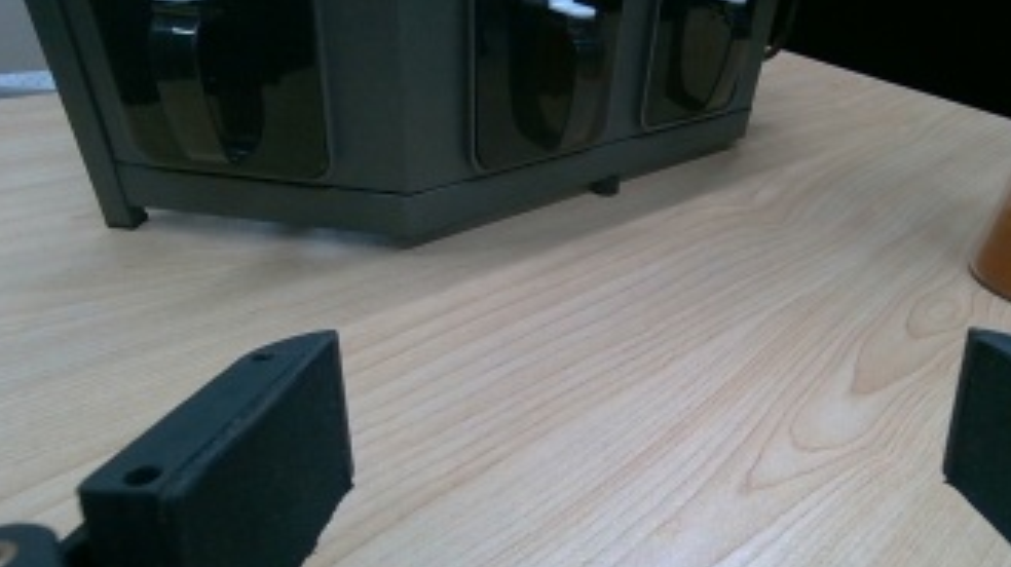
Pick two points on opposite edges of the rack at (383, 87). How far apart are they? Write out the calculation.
Real size ≈ 36.9 cm
Opposite edges: (60, 95), (753, 95)
Size in the image = 753 - 60 = 693 px
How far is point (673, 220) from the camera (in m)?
0.37
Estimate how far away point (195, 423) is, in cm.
7.0
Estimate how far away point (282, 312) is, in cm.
26.9
